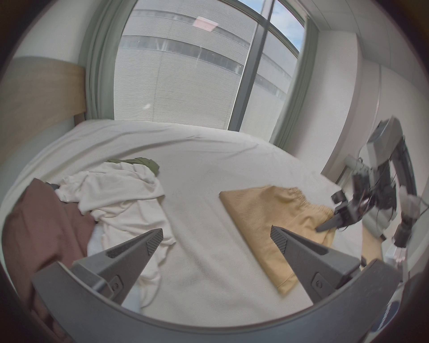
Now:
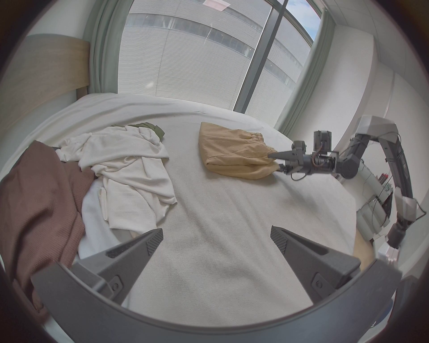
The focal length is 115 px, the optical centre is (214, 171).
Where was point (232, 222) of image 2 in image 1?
[231, 256]
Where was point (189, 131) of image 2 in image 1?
[184, 161]
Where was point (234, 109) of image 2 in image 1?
[229, 127]
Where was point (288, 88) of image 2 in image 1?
[279, 100]
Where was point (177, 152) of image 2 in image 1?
[173, 186]
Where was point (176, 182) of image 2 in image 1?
[174, 221]
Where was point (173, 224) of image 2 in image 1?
[173, 265]
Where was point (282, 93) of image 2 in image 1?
[274, 106]
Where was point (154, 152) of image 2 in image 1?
[150, 192]
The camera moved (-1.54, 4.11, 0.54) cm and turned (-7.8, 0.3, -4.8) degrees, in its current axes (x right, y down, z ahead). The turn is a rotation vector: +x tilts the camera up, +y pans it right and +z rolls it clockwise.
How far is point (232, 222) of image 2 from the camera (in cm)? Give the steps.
In image 1: (231, 256)
Lens distortion: too large to triangulate
Depth by eye ≈ 19.7 cm
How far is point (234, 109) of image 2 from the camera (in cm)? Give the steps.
In image 1: (229, 127)
Lens distortion: too large to triangulate
Depth by eye ≈ 134.8 cm
